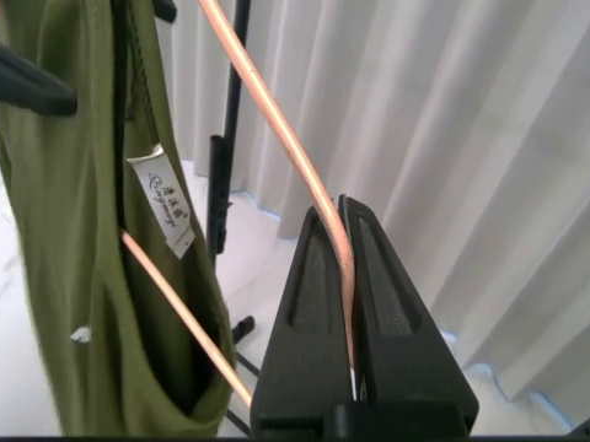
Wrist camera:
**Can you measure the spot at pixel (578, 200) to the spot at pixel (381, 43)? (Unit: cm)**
About 67.4 centimeters.

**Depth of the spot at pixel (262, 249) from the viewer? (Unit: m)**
The camera is 1.608 meters from the spot at pixel (262, 249).

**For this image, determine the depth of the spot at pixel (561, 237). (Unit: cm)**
That's 100.2 centimeters.

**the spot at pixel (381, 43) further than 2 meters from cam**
no

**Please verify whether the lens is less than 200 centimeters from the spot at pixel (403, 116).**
yes

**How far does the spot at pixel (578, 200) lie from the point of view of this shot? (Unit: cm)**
Looks like 96.5 centimeters.

